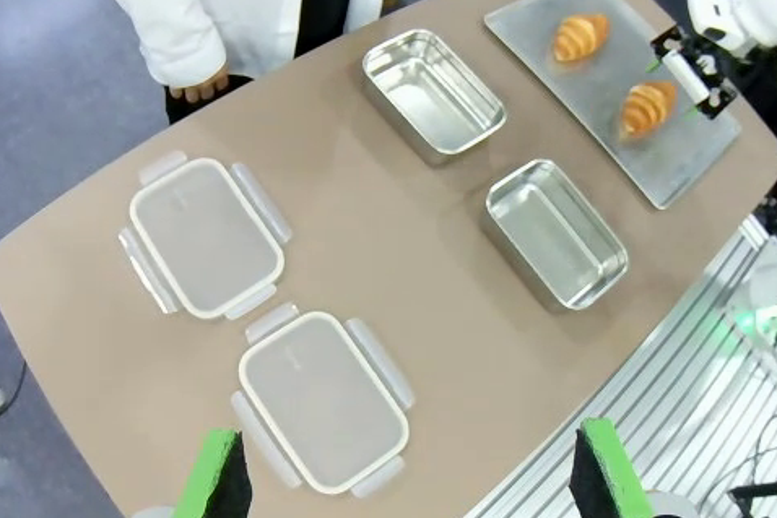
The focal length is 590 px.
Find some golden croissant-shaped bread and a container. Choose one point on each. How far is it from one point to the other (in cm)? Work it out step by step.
Golden croissant-shaped bread: at (582, 33), depth ≈ 85.8 cm
Container: at (441, 109), depth ≈ 79.7 cm
Offset across the image ≈ 27.9 cm
Depth offset = 85.8 − 79.7 = 6.1 cm
Total distance = √(offset across the image² + depth offset²) = √(27.9² + 6.1²) = 28.6 cm
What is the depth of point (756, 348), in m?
0.96
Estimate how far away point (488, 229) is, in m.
0.75
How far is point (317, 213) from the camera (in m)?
0.71
